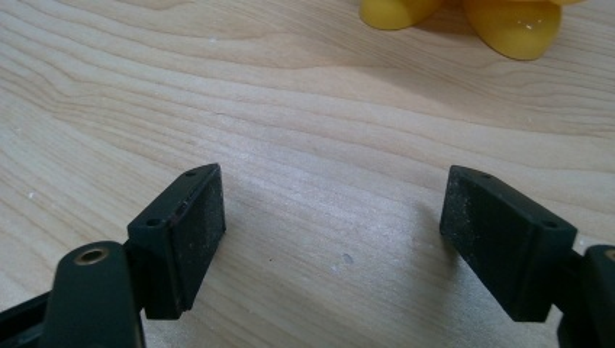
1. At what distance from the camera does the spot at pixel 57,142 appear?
12.0 cm
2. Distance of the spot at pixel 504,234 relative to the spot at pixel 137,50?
15.8 cm
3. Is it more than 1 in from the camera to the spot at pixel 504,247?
yes
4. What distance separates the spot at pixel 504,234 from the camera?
6.9 cm
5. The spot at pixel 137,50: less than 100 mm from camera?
no
